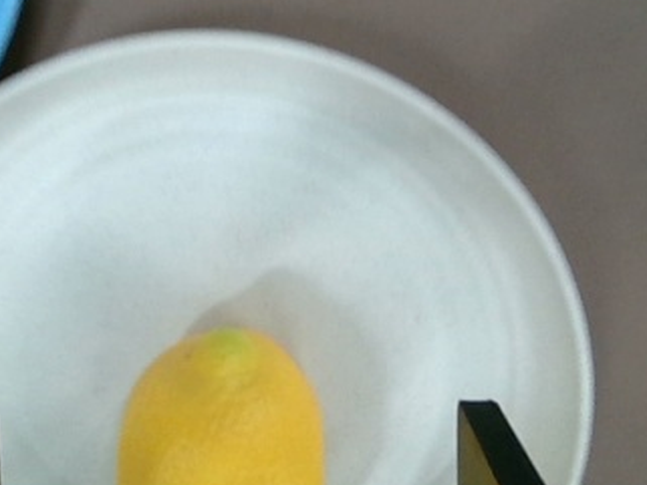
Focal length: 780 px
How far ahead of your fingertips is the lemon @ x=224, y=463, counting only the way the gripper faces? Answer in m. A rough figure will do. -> About 0.03 metres along the axis.
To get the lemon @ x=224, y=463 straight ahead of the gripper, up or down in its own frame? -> It's down in the gripper's frame.
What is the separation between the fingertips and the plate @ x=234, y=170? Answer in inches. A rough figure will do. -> About 4 inches straight-line.
